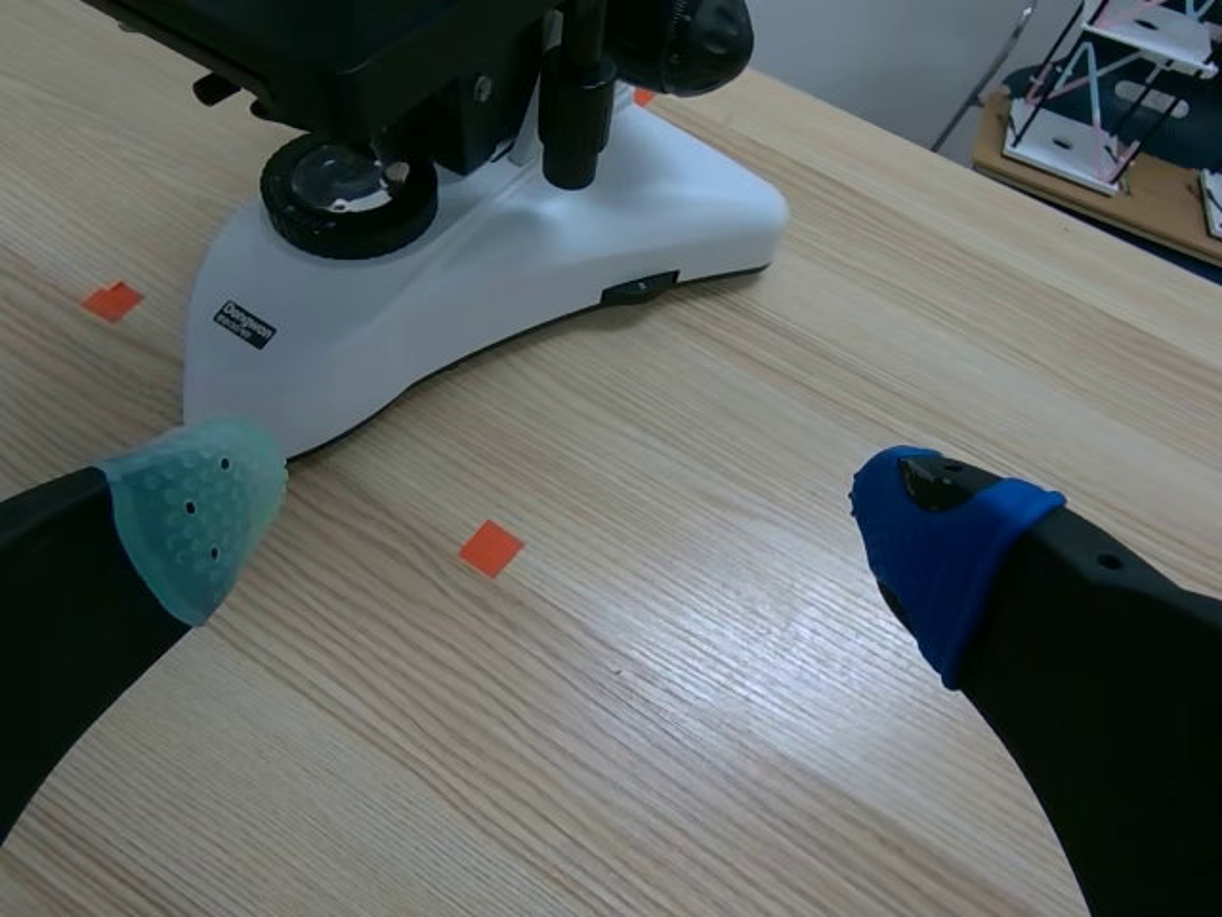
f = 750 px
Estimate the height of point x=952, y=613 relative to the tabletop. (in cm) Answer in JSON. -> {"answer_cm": 20.0}
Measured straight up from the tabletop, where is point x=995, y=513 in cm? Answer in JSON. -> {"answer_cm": 21.3}
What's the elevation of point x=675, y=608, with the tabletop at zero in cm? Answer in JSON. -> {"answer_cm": 0.0}
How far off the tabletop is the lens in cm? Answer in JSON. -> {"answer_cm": 28.4}
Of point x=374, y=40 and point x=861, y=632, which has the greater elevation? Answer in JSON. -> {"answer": "point x=374, y=40"}
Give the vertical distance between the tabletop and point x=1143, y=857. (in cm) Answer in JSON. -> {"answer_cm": 21.5}
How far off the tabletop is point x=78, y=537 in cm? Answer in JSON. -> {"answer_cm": 20.4}
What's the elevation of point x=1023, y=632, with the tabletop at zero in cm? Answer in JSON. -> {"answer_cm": 20.9}
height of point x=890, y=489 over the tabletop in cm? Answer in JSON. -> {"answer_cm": 19.8}
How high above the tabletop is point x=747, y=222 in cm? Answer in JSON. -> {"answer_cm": 4.0}
